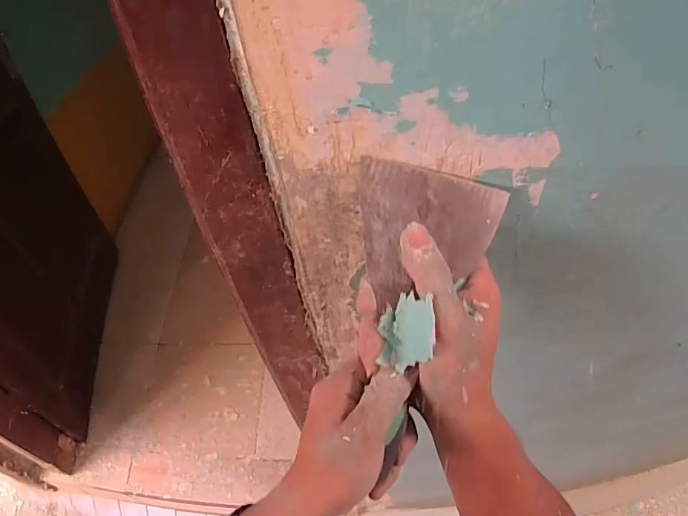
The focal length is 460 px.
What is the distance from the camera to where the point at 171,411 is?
130.2 cm

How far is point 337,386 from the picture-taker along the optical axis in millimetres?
271

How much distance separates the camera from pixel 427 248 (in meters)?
0.262

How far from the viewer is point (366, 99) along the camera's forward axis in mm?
231

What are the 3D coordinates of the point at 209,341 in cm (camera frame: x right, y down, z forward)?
(-43.8, 27.6, 143.8)

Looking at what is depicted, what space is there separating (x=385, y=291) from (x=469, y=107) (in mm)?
118

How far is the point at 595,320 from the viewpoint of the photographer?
0.396 metres

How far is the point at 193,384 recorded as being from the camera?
4.432 feet

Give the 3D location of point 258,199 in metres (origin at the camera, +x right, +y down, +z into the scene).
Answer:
(-0.054, -0.037, 0.286)

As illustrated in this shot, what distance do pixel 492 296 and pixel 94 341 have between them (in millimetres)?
1550

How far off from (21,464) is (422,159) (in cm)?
150.3

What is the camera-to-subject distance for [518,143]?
0.255 metres

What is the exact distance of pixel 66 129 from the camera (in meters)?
1.902

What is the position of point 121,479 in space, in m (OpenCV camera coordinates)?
(-0.647, 0.672, 1.129)

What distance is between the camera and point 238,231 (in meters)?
0.307

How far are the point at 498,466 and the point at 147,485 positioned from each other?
3.985 ft

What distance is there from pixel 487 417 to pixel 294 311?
0.605 ft

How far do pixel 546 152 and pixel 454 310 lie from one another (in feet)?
0.377
